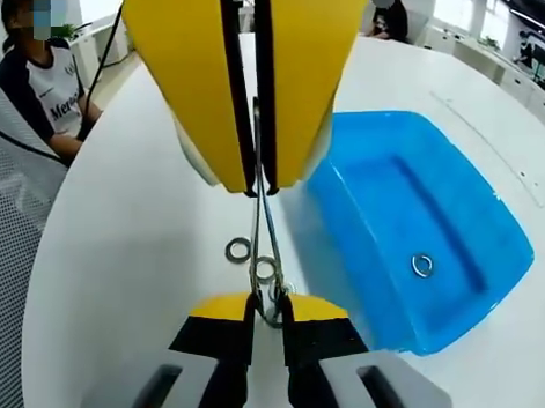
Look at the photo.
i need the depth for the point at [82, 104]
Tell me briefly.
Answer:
Looks like 59.4 centimetres.
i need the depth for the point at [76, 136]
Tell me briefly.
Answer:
Looks like 56.9 centimetres.
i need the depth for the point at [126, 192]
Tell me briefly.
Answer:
Looks like 19.0 centimetres.
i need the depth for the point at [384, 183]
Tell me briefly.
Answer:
Looks like 19.8 centimetres.
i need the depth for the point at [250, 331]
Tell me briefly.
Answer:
Looks like 8.4 centimetres.
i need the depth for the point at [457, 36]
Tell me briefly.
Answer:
Looks like 181.7 centimetres.
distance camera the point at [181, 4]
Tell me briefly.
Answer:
Somewhere near 3.2 centimetres.
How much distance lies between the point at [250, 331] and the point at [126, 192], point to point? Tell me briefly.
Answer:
Straight line: 17.1 centimetres.
